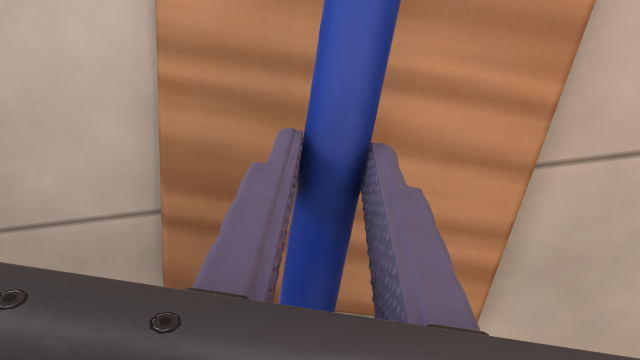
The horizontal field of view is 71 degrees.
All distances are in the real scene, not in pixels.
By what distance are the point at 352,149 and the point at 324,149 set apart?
0.039 feet

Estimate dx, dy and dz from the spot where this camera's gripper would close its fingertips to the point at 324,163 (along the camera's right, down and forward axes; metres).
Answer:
(-0.004, 0.002, -0.015)

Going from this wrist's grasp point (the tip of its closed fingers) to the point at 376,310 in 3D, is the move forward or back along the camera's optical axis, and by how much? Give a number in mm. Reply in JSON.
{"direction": "back", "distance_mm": 77}

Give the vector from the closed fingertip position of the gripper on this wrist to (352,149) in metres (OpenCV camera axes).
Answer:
(0.008, -0.004, -0.017)

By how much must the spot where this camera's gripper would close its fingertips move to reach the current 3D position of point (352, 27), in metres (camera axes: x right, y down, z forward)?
(0.006, -0.049, -0.037)

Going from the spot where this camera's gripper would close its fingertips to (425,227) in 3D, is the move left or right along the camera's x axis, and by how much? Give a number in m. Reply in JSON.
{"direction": "right", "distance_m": 0.026}

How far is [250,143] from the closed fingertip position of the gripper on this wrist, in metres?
0.155

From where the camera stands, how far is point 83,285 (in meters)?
0.075

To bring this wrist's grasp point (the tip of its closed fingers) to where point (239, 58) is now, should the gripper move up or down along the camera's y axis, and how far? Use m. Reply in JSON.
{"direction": "up", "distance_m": 0.078}

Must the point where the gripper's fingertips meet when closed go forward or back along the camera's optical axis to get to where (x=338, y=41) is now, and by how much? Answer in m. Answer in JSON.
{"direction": "back", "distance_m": 0.034}

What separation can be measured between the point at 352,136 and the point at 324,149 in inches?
0.51

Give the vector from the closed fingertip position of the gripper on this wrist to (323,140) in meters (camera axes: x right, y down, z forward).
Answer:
(-0.005, -0.007, -0.019)

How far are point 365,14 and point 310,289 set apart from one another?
127mm

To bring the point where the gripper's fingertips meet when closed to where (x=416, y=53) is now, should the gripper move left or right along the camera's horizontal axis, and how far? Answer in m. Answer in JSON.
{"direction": "right", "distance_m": 0.062}

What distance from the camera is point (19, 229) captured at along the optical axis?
1.343ft

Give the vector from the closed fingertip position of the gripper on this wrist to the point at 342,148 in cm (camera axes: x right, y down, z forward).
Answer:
(0.3, -0.4, -1.8)

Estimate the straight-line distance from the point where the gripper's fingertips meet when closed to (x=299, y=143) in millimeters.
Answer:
27

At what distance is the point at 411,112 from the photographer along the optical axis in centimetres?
33.6

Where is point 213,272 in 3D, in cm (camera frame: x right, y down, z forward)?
(-2.4, 2.1, 10.0)

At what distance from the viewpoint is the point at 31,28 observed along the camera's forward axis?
13.12 inches
